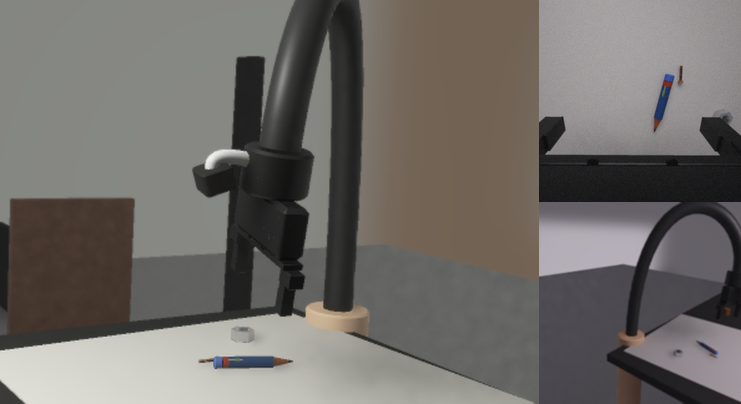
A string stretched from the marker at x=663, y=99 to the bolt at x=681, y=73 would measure 44 mm.
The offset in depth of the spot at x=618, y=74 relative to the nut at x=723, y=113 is -42 mm.
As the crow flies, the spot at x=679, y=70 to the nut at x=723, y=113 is 101 mm.
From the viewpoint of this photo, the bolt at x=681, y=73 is 217 mm away.
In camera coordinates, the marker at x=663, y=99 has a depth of 217 mm.
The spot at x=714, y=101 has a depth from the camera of 251 mm.
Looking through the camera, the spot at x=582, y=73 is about 194 mm away.
